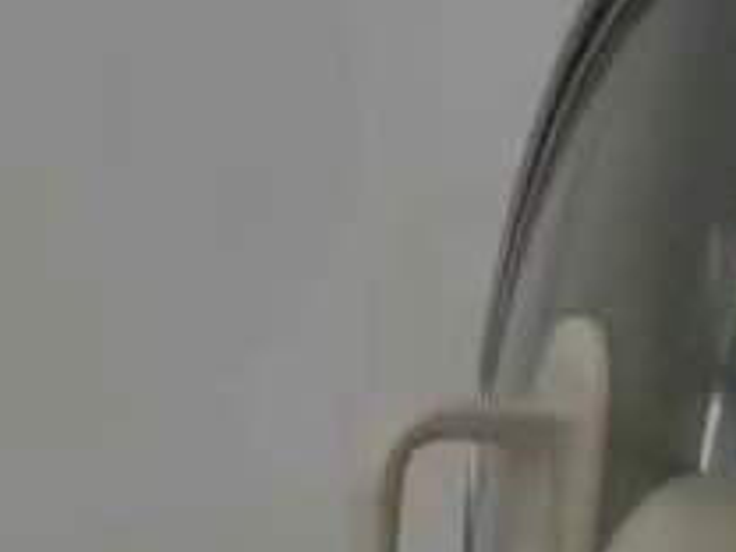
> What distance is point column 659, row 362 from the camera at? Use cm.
The depth is 34.7 cm.
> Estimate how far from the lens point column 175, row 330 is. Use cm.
Close to 55.7 cm.
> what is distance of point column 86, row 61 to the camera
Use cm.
Its depth is about 55.0 cm.
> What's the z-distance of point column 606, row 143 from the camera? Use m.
Close to 0.319 m.
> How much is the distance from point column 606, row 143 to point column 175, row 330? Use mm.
About 290 mm, straight-line.
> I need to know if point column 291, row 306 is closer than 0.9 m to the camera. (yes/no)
yes
